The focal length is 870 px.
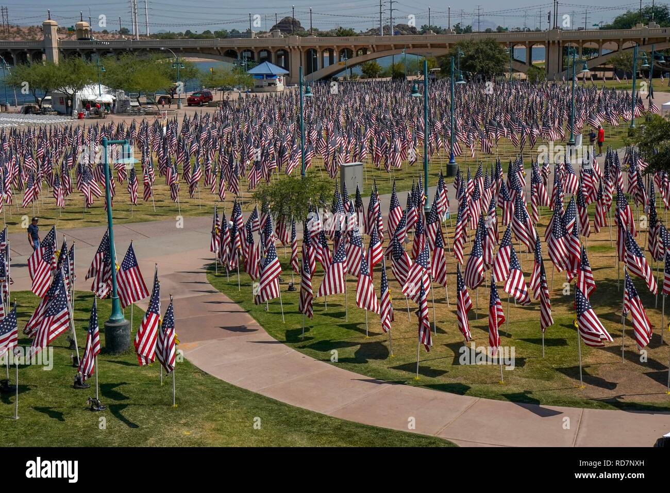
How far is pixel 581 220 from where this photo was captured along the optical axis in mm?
27234

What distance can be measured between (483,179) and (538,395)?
1670cm

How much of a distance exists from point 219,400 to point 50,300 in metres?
4.06

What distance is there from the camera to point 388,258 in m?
26.3

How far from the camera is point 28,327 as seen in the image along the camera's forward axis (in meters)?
19.2

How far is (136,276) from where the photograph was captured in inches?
808

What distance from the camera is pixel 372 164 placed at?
50781mm

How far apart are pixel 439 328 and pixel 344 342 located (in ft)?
8.13

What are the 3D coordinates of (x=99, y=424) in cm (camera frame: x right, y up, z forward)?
(-410, -309, 1510)

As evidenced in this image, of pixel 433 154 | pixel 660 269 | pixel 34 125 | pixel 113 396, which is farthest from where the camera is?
pixel 34 125

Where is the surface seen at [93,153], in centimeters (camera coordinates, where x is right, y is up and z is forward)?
(-1257, 484, 4525)

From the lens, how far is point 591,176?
31641 mm

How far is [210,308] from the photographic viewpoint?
75.3 feet

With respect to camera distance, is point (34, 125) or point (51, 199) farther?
point (34, 125)

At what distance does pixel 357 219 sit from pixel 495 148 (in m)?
31.6

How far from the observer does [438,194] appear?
29375 millimetres

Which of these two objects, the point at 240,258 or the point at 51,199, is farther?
the point at 51,199

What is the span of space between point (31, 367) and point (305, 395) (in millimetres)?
5919

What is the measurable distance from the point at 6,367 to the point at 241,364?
4.77 metres

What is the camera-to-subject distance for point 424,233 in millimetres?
24531

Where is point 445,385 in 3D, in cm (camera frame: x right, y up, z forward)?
(218, -275, 1716)
